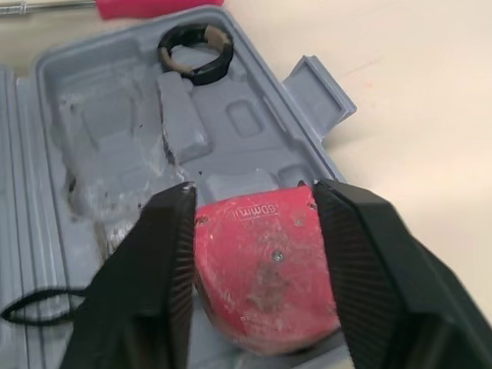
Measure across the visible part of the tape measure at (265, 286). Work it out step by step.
Physical size ≈ 6.0 cm
Opposite edges: (247, 195), (279, 354)
Apparent size = sqrt((279 - 247)^2 + (354 - 195)^2) = 162 px
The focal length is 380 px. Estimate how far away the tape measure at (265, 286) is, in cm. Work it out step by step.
Depth = focal length * physical size / apparent size = 380 * 6.0 / 162 = 14.1 cm
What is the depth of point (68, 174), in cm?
18.7
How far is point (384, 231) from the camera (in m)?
0.07
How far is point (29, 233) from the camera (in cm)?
16.4
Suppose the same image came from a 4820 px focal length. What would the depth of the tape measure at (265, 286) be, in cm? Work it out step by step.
Depth = focal length * physical size / apparent size = 4820 * 6.0 / 162 = 178.5 cm
